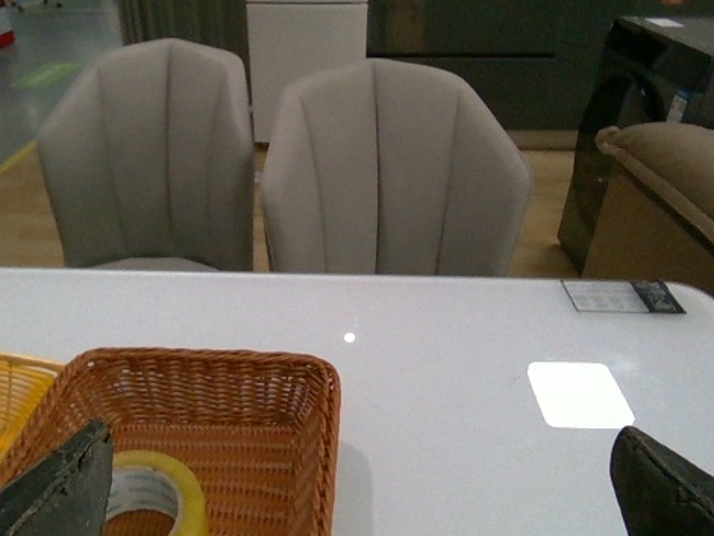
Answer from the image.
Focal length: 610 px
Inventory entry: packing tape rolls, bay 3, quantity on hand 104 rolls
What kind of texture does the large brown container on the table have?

It has a woven, wicker-like texture.

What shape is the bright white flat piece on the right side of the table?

It is a four-sided shape, like a square seen at an angle.

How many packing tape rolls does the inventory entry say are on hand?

The entry says there are 104 rolls on hand.

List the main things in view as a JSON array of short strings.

["white table", "two grey chairs", "brown basket", "roll of yellow tape", "yellow basket", "white square", "flat grey and black card", "dark appliance", "brown cushion", "dark gripper fingers"]

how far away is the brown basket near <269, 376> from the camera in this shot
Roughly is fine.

21 in

